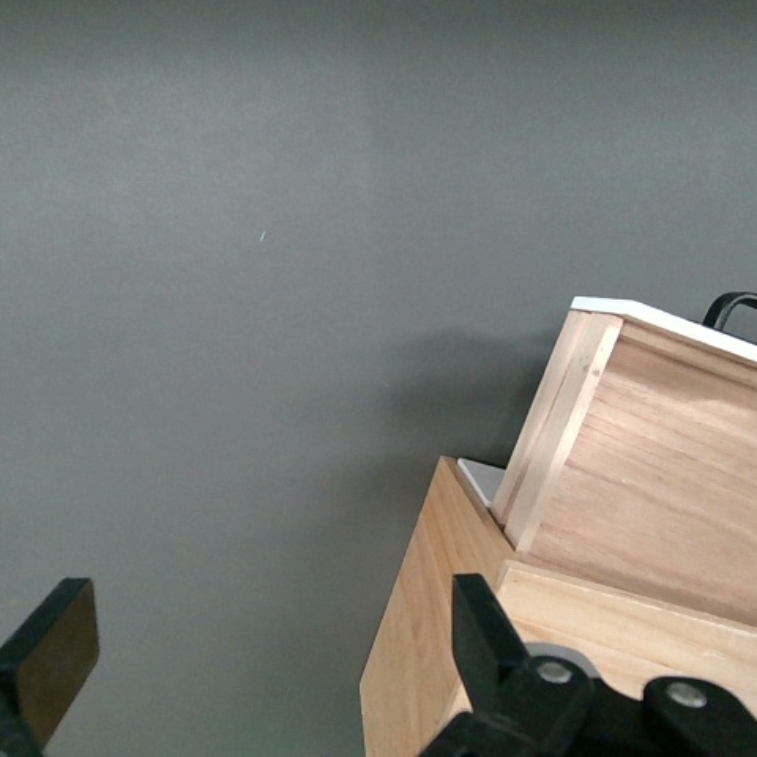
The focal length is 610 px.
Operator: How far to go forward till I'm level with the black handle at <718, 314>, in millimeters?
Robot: 229 mm.
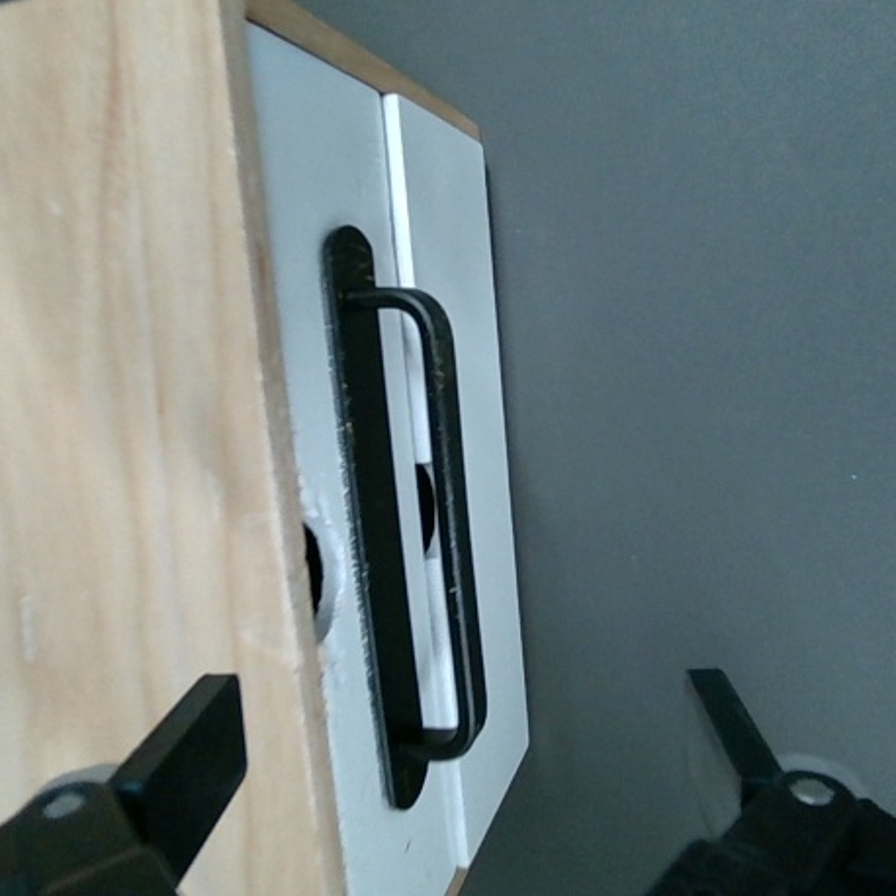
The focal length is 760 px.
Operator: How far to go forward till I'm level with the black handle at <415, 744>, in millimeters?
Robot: 103 mm.
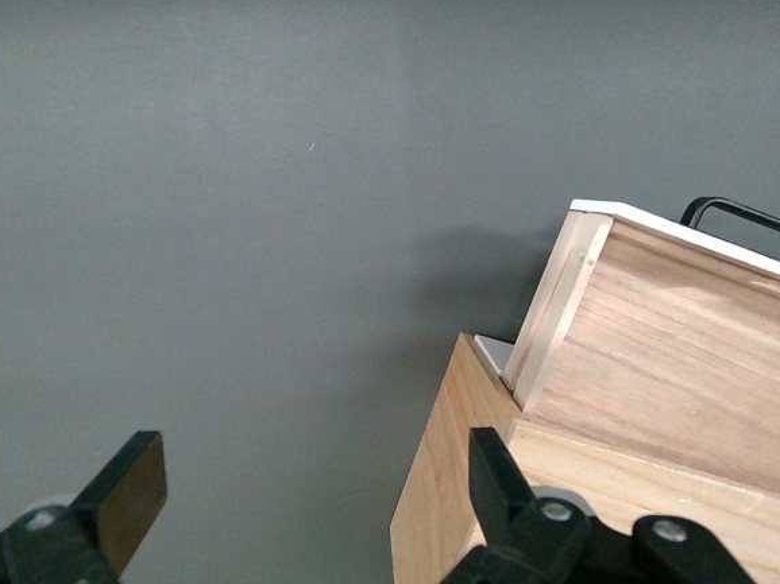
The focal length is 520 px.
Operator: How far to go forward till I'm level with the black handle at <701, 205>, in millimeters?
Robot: 237 mm.
